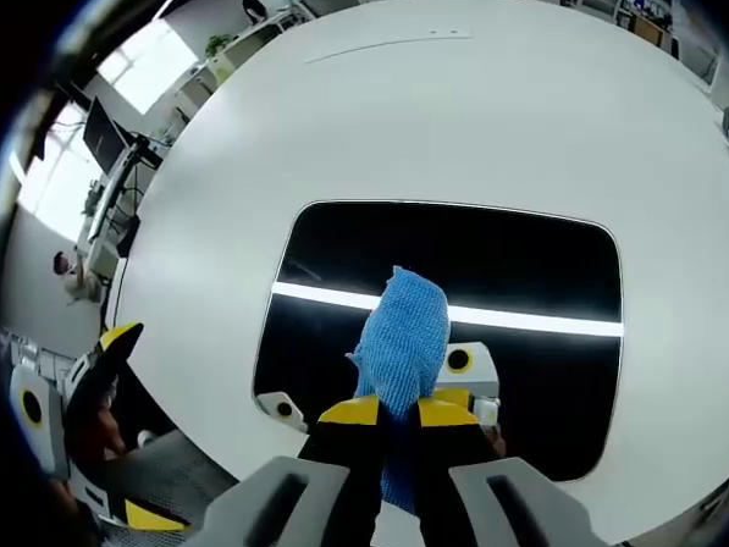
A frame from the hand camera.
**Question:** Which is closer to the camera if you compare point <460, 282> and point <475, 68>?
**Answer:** point <460, 282>

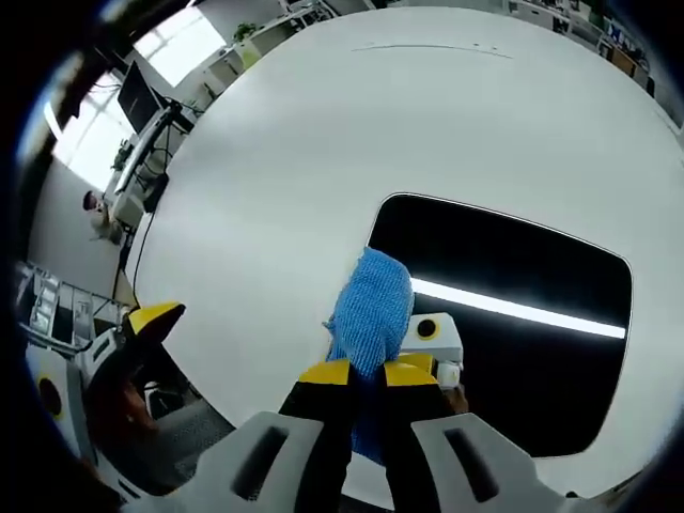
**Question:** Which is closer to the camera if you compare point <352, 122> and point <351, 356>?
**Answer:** point <351, 356>

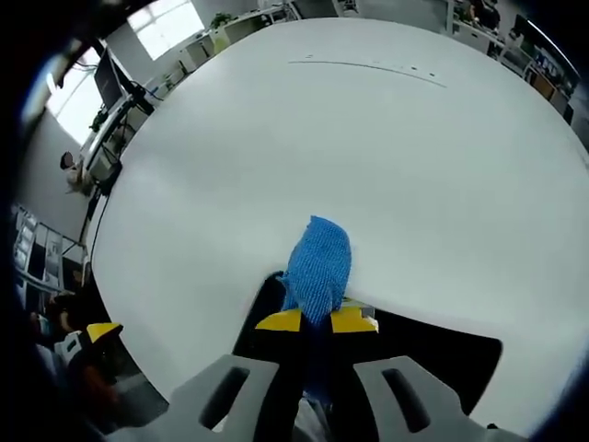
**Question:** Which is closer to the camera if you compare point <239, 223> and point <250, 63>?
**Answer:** point <239, 223>

